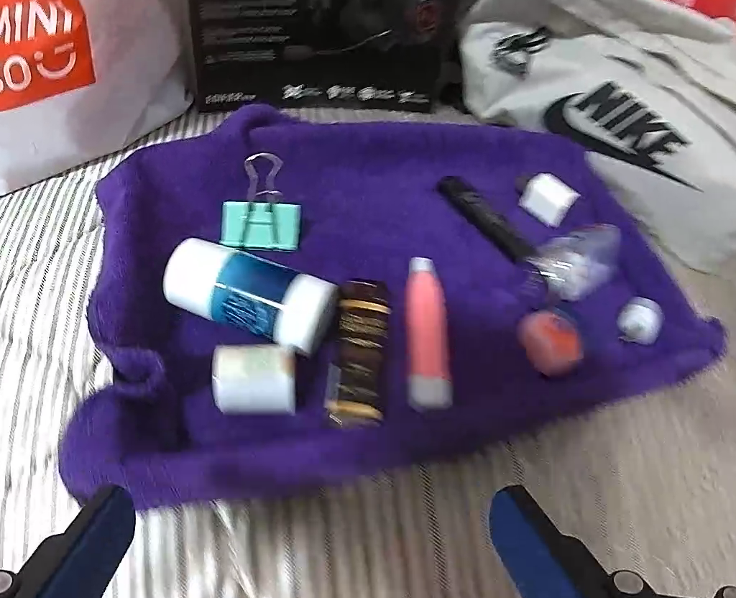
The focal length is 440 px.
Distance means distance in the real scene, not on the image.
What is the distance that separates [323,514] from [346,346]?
77mm

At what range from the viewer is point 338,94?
35.4 cm

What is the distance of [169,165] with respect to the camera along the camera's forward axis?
0.806 ft

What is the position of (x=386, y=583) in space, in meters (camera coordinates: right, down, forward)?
(0.011, 0.116, 0.156)

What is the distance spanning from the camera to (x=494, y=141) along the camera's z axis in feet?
1.03

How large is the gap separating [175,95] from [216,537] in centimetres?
32.4

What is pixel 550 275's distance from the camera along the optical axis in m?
0.23

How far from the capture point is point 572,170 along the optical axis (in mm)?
317

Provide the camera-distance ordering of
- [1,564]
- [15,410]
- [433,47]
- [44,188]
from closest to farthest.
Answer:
[1,564] → [15,410] → [44,188] → [433,47]

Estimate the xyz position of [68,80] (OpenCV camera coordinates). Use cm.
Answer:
(-17.9, -14.8, 20.7)

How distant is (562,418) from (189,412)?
19.0 cm

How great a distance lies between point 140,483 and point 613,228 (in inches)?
11.70

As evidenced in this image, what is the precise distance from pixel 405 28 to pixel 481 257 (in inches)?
7.95

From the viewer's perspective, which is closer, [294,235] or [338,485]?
[338,485]

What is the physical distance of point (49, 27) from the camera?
0.17 meters

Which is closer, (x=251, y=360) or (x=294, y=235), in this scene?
(x=251, y=360)

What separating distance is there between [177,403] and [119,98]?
227mm

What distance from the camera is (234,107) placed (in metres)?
0.34

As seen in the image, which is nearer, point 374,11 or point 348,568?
point 348,568

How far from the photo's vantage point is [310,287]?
191 millimetres

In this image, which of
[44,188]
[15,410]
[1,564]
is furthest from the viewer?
[44,188]

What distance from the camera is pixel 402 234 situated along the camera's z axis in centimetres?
27.0

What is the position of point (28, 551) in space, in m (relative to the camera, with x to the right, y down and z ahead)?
(-0.152, 0.110, 0.130)
